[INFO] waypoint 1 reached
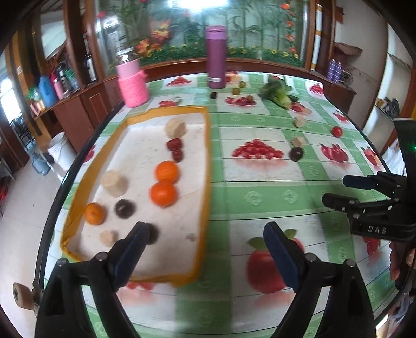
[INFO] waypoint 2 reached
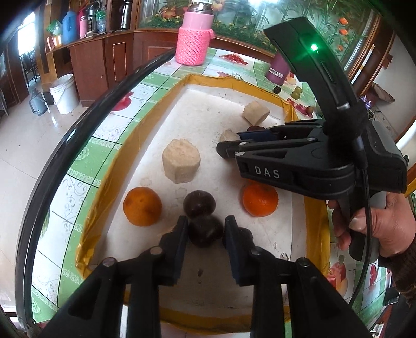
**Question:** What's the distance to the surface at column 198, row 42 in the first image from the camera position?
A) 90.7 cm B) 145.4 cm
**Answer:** A

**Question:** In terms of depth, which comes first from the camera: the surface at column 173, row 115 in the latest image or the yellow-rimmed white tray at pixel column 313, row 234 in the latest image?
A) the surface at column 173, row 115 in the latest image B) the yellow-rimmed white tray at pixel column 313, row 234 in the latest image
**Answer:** B

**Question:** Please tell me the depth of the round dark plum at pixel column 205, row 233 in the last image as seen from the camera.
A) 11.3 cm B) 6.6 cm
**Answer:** A

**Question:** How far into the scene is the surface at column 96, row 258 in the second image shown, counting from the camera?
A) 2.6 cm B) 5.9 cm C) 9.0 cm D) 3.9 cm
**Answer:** C

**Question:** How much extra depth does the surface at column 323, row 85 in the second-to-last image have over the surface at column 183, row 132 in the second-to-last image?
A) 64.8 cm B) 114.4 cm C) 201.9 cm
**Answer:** A

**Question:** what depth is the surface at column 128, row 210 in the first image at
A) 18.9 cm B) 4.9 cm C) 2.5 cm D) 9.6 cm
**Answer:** A

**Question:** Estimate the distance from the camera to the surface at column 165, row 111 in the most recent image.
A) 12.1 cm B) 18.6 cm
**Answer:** B

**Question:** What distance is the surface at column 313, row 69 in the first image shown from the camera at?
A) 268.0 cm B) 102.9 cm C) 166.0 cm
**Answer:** B

